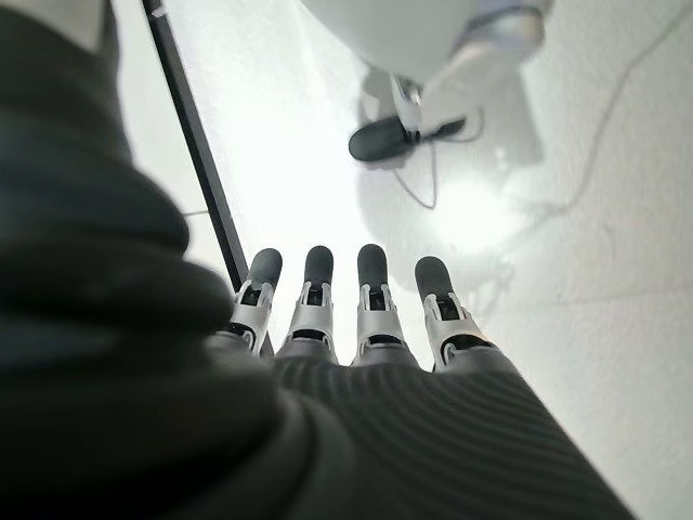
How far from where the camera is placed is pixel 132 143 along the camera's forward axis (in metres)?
0.46

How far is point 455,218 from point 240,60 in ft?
1.60

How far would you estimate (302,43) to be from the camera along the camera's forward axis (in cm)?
56.4

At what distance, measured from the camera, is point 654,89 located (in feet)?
1.39

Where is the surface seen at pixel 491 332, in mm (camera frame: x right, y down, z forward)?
(301, 122, 562)

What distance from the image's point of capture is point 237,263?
2.044 feet

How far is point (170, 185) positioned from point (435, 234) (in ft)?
1.47

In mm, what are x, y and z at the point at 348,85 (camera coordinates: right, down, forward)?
(51, -305, 555)

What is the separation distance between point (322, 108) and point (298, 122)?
51 mm

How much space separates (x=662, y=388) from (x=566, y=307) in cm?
19.9

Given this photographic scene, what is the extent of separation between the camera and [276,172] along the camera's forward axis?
63.1 centimetres

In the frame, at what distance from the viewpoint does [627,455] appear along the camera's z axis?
52.9 cm

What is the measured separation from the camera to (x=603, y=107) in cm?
44.6

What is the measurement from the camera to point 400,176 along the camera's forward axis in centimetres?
55.7

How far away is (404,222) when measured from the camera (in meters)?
0.57

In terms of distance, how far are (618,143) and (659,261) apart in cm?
18.6

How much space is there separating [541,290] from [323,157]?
433 millimetres

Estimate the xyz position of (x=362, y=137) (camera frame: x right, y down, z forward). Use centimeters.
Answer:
(7.3, -21.0, 54.1)
